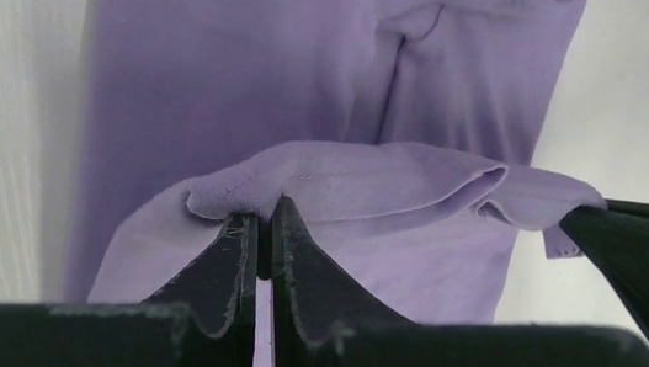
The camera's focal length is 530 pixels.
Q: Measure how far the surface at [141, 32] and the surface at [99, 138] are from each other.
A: approximately 4.1 cm
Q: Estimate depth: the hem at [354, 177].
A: approximately 18.0 cm
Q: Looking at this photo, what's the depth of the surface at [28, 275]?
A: approximately 19.0 cm
